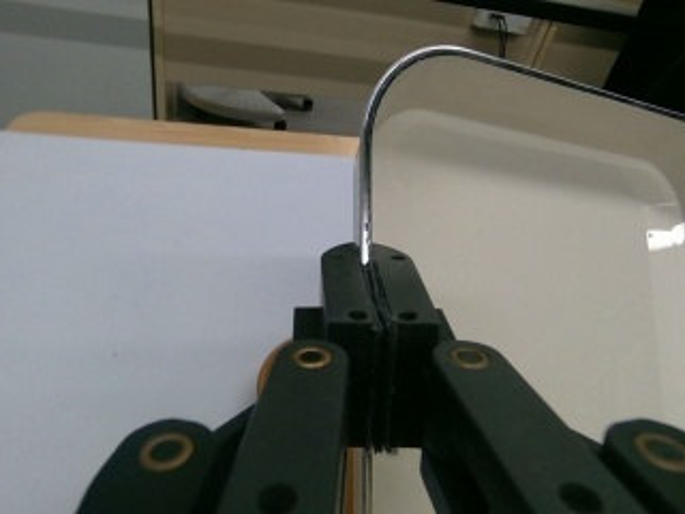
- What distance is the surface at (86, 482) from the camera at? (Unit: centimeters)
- about 16.2 centimeters
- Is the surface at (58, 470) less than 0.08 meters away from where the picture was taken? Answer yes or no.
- no
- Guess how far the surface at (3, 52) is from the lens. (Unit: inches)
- about 43.7 inches
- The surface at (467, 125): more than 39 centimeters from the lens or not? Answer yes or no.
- no
